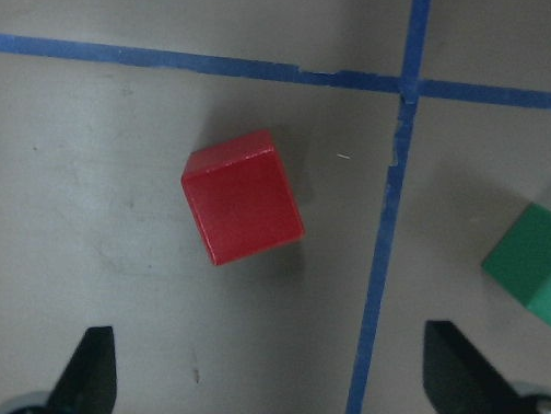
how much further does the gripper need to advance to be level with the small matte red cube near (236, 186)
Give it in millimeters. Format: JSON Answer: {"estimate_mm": 81}
